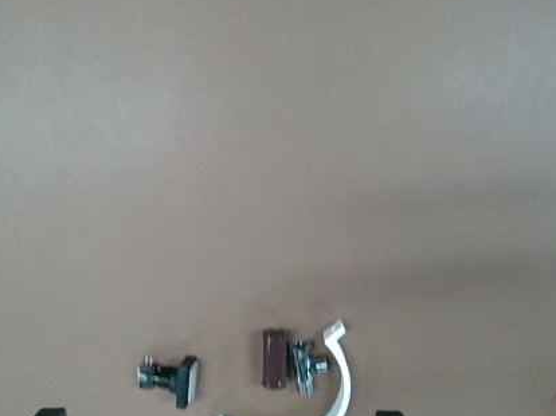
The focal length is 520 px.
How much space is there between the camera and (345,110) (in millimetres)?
552

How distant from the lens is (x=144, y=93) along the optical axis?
1.769 ft

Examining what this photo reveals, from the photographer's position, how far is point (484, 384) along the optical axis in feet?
1.947

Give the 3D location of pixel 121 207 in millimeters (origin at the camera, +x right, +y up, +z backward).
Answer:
(-167, 1, -550)

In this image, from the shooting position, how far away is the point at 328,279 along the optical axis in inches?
22.46

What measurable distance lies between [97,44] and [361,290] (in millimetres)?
379

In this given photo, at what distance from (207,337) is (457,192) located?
1.031 ft

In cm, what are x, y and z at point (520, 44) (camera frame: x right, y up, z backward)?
(24.8, 16.6, -55.4)

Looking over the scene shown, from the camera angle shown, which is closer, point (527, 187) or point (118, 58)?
point (118, 58)

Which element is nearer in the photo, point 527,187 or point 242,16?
point 242,16

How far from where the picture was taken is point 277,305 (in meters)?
0.570

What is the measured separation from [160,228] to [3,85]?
218 mm

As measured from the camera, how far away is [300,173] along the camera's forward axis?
55.7cm

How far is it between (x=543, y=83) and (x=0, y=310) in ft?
2.069

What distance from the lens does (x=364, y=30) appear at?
1.786 feet

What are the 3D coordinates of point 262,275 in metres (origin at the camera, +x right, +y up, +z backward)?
(-0.017, -0.074, -0.566)

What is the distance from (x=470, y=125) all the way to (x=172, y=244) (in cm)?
34.0

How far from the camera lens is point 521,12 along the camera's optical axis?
21.68 inches

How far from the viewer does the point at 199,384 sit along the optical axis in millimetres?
576

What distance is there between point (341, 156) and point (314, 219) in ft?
0.237
